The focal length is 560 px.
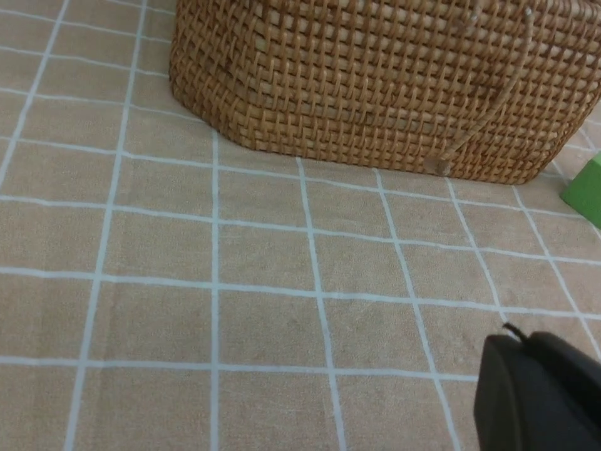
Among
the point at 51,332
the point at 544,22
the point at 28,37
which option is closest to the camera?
the point at 51,332

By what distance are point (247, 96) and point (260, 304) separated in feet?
0.376

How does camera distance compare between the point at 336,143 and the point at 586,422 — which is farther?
the point at 336,143

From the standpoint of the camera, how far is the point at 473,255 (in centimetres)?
31.8

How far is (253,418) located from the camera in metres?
0.209

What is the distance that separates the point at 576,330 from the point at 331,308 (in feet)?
0.450

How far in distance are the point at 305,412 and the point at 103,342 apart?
0.266 ft

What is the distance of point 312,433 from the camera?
0.211 m

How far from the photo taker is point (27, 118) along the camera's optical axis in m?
0.292

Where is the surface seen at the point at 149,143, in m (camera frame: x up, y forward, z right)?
(0.044, 0.306, -0.081)

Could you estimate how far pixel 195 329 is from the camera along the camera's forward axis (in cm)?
23.0

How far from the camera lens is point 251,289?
0.829 ft

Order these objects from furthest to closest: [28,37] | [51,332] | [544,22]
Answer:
[28,37] → [544,22] → [51,332]

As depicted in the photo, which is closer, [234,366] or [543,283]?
[234,366]

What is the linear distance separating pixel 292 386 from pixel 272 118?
0.147 m

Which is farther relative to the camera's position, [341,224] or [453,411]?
[341,224]

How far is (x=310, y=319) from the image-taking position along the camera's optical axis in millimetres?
251

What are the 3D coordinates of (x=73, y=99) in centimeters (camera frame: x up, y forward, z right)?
(7.0, 31.4, -12.5)

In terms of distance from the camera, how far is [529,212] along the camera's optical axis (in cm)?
36.7

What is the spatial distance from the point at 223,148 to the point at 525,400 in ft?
0.840

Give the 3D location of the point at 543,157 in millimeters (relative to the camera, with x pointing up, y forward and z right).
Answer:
(42, 352, 151)

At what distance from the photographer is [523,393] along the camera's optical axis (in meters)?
0.089

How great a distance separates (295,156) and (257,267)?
0.309ft
